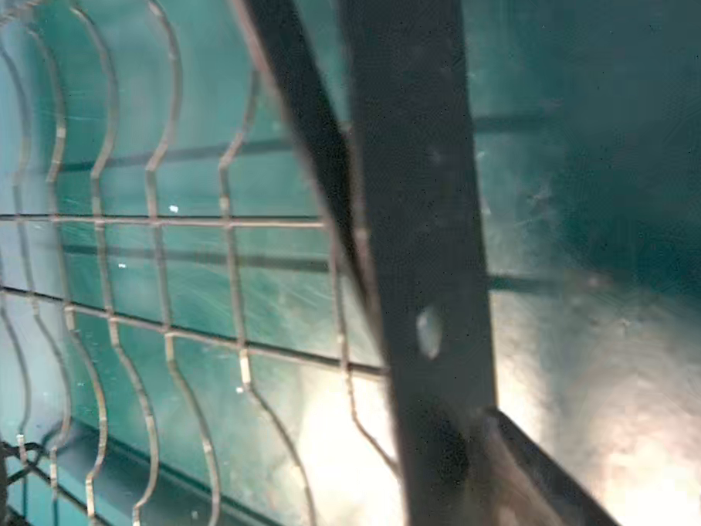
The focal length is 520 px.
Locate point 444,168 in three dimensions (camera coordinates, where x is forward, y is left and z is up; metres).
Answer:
(0.094, -0.015, 0.016)

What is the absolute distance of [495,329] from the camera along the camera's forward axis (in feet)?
0.48

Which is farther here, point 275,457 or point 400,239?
point 275,457

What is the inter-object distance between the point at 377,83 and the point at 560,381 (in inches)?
3.57

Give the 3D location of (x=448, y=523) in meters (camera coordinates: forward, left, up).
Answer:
(0.096, -0.013, -0.036)

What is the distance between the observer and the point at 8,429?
310mm

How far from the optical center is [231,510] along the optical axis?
220mm

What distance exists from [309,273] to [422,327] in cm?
8.5

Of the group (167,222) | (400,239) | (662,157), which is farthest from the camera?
(167,222)

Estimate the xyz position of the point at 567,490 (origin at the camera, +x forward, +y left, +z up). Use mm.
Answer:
(85, -26, -26)

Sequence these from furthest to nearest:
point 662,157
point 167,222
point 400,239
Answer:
1. point 167,222
2. point 662,157
3. point 400,239

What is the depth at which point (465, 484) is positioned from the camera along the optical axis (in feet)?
0.33

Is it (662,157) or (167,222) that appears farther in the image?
(167,222)

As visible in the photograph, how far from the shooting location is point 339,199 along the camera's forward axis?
7.7 cm

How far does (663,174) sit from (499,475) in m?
0.07

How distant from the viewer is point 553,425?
146 mm

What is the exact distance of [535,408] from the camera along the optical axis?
147 millimetres

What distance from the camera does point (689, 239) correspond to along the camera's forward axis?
4.79 inches

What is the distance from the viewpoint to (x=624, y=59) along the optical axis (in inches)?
4.54

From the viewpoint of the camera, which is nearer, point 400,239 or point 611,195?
point 400,239

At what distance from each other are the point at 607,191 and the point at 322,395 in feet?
0.33

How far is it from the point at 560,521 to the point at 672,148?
7.2cm

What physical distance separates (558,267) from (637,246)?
0.050 feet
